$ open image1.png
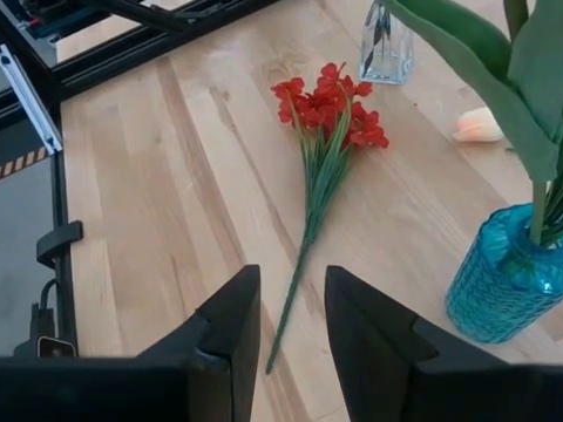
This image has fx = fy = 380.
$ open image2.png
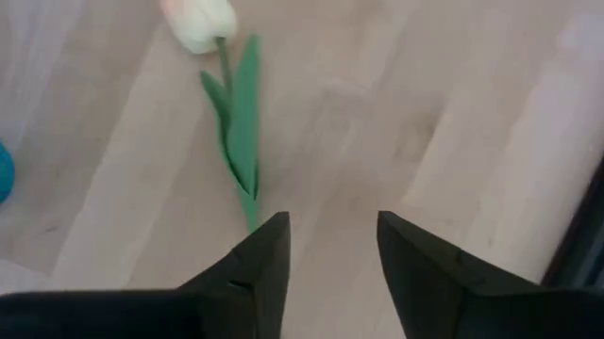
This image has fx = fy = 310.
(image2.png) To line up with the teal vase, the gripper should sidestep left.
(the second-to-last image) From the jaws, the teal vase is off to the right as seen in the photo.
